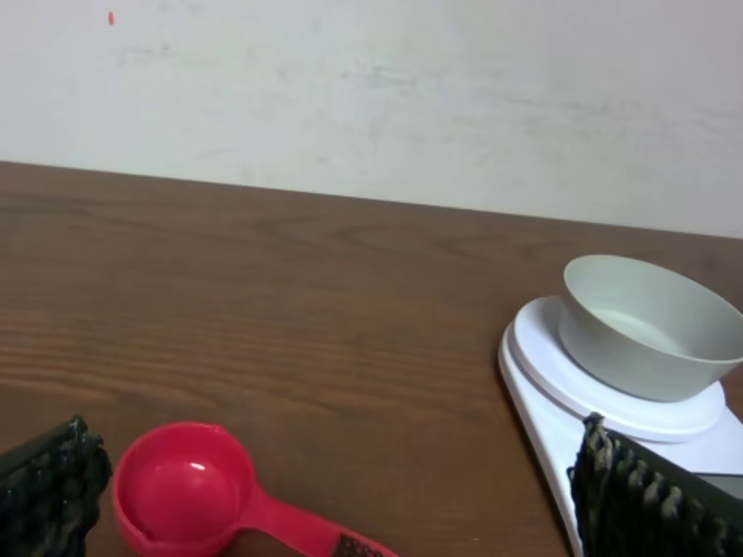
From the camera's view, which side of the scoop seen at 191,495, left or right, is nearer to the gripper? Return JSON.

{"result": "right"}

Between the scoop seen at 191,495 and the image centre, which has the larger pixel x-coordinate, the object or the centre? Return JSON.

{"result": "the centre"}

